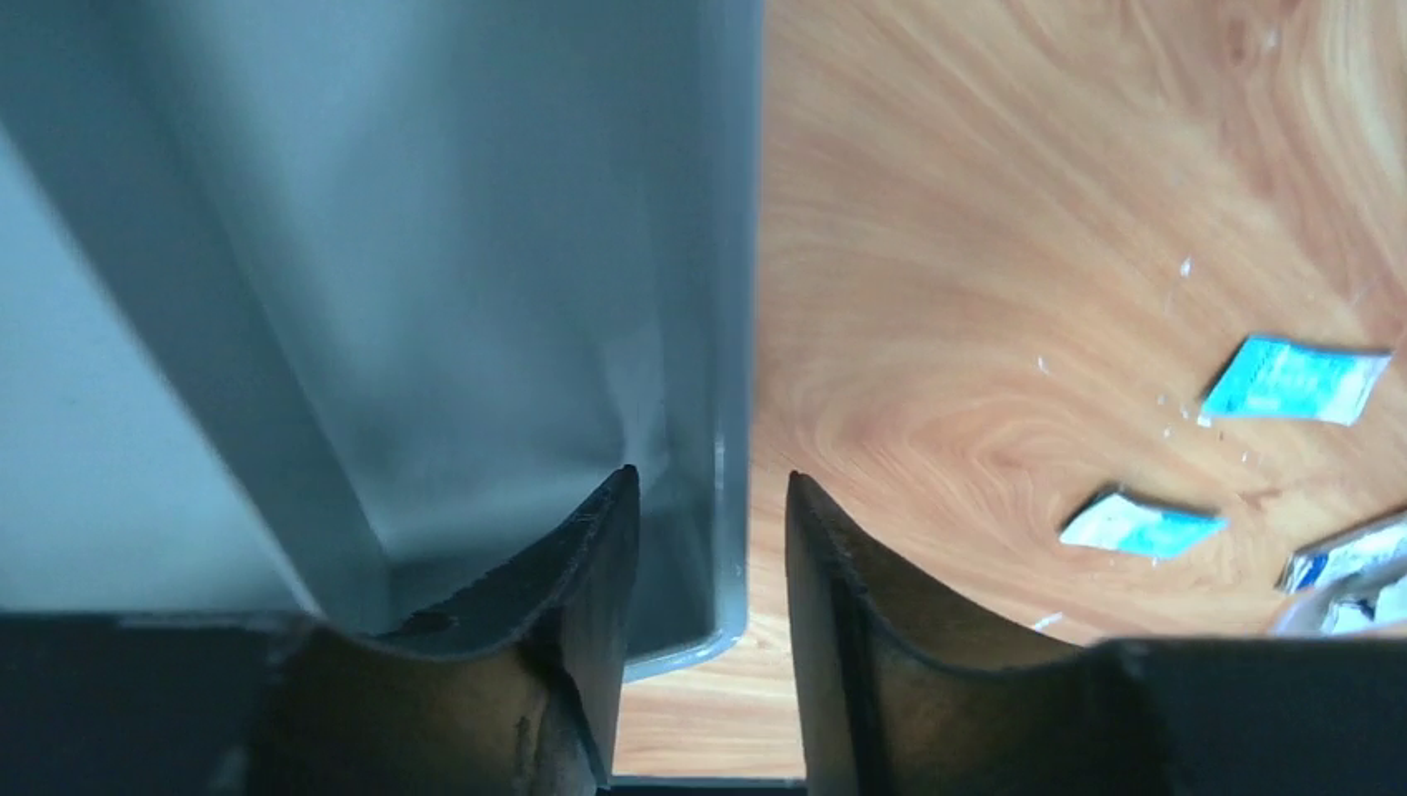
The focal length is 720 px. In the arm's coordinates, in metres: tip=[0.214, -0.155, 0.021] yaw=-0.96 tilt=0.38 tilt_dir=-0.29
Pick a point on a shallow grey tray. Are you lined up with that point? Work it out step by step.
Shallow grey tray: pixel (379, 214)
Spot straight below the gripper: (695, 455)
Error right in the image ≈ -0.050 m
Error up in the image ≈ 0.059 m
Image right, in the arm's axes = (cos(yaw), sin(yaw)) = (cos(-0.96), sin(-0.96)) = (0.574, -0.819)
Image up, in the arm's axes = (-sin(yaw), cos(yaw)) = (0.819, 0.574)
Move = error right × image right + error up × image up = -0.050 × (0.574, -0.819) + 0.059 × (0.819, 0.574) = (0.020, 0.075) m
Goal = tip + move = (0.214, -0.155) + (0.020, 0.075) = (0.234, -0.080) m
Length of the move = √(0.020² + 0.075²) = 0.078 m
Lined up (within 0.02 m)? 0.078 ≥ 0.02, so no
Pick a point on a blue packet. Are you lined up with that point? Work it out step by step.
Blue packet: pixel (1286, 380)
Spot straight below the gripper: (695, 455)
Error right in the image ≈ 0.181 m
Error up in the image ≈ -0.014 m (measured in the arm's xy plane; from this camera angle, the point appears above the landing spot)
Image right, in the arm's axes = (cos(yaw), sin(yaw)) = (cos(-0.96), sin(-0.96)) = (0.574, -0.819)
Image up, in the arm's axes = (-sin(yaw), cos(yaw)) = (0.819, 0.574)
Move = error right × image right + error up × image up = 0.181 × (0.574, -0.819) + (-0.014) × (0.819, 0.574) = (0.092, -0.156) m
Goal = tip + move = (0.214, -0.155) + (0.092, -0.156) = (0.306, -0.311) m
Length of the move = √(0.092² + (-0.156)²) = 0.181 m
Lined up (within 0.02 m)? 0.181 ≥ 0.02, so no
